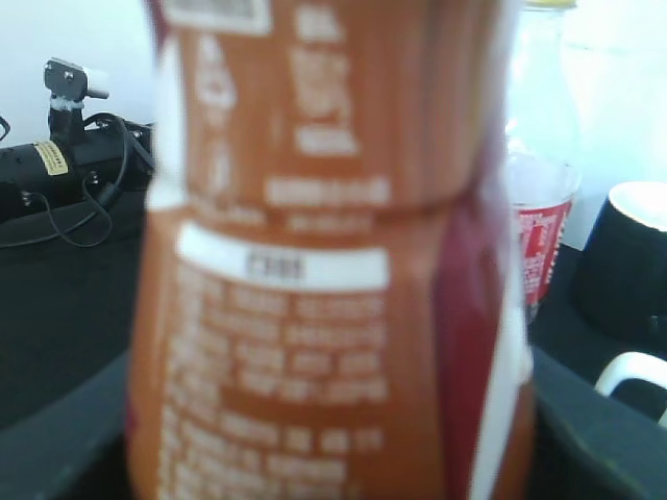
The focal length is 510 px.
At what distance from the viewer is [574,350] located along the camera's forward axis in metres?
0.399

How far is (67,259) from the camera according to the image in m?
0.529

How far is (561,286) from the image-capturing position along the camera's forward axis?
0.470 meters

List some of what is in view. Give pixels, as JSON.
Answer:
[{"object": "white mug handle", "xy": [636, 376]}]

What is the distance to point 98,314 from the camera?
451 mm
